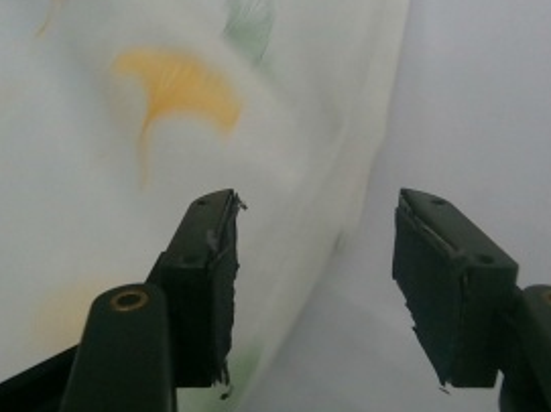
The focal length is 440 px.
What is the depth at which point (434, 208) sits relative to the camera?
0.299 ft

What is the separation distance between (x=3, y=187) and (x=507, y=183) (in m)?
0.23

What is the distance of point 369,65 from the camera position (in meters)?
0.21

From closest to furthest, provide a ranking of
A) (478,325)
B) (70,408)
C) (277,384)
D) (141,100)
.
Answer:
(70,408)
(478,325)
(277,384)
(141,100)

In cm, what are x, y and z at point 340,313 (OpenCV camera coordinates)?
(2.5, 4.0, 16.6)

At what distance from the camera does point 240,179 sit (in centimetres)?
19.3

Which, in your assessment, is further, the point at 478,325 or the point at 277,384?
the point at 277,384

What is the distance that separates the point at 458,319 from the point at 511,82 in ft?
0.55

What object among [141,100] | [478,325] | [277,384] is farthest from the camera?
[141,100]

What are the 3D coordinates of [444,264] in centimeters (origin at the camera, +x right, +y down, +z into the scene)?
(2.9, 1.0, 7.6)

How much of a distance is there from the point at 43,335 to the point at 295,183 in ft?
0.39

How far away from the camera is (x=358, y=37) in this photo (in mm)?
221

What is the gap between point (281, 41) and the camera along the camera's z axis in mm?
225

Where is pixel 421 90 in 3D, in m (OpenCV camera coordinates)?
(0.068, -0.054, 0.204)

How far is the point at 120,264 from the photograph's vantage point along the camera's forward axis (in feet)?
0.61

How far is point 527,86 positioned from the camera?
0.20 m

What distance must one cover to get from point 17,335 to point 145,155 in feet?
0.30

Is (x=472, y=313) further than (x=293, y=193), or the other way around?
(x=293, y=193)

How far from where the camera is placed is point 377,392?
153mm

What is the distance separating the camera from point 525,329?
0.209ft

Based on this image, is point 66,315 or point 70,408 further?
point 66,315

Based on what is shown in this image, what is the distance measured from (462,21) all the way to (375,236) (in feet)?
0.41

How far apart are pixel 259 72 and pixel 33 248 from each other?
5.22 inches
